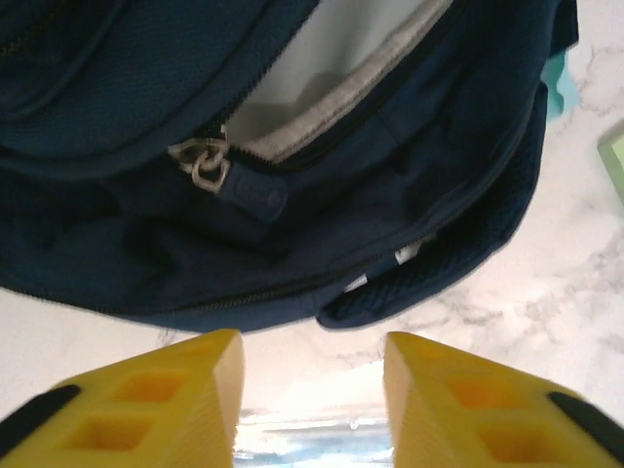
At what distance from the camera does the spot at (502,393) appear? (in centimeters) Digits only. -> 6.7
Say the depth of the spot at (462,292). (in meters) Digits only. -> 0.238
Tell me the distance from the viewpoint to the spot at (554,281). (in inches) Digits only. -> 10.1
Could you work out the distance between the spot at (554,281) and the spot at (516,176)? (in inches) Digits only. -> 5.2
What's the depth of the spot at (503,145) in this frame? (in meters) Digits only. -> 0.148
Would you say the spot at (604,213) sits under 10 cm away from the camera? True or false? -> False.
